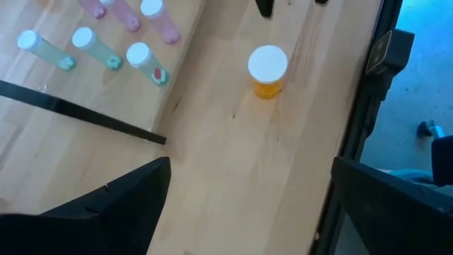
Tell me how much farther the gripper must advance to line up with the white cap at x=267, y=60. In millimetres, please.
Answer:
181 millimetres
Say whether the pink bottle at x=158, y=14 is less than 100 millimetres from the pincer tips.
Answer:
no
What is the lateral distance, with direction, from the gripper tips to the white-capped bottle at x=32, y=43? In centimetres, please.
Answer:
24.9 centimetres to the left
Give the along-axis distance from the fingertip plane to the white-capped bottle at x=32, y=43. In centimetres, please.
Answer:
19.7 centimetres
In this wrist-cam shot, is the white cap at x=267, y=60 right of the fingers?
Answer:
yes
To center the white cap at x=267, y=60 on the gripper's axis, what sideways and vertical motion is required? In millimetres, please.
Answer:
35 millimetres to the right; 40 millimetres up
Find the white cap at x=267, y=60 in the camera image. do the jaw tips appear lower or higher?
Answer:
lower
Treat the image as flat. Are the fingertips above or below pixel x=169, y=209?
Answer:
above
